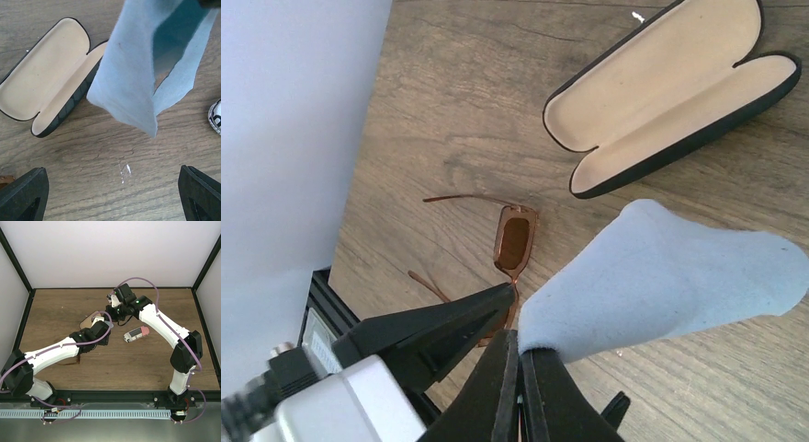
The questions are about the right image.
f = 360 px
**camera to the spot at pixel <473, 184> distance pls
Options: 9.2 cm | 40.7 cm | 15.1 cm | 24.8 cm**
40.7 cm

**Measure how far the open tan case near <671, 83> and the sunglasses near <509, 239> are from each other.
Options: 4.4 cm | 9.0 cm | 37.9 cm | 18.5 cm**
18.5 cm

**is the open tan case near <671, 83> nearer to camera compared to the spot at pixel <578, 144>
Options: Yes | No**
Yes

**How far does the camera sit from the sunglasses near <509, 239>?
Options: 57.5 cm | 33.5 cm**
33.5 cm

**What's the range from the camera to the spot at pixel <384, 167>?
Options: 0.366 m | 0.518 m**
0.518 m

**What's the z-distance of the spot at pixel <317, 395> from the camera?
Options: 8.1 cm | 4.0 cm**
8.1 cm

